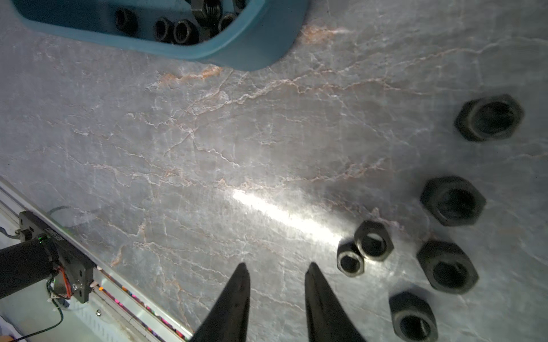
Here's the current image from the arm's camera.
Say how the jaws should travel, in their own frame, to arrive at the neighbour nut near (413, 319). Move 90 millimetres to the right, 50 millimetres down and 8 millimetres forward.
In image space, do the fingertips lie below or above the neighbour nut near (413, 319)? The fingertips appear above the neighbour nut near (413, 319) in the 2D image.
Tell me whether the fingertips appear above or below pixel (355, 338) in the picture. In the picture, the fingertips are above pixel (355, 338).
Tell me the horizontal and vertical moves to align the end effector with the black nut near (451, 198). I'd say 101 millimetres to the right and 24 millimetres up.
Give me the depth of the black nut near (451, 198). About 110 millimetres.
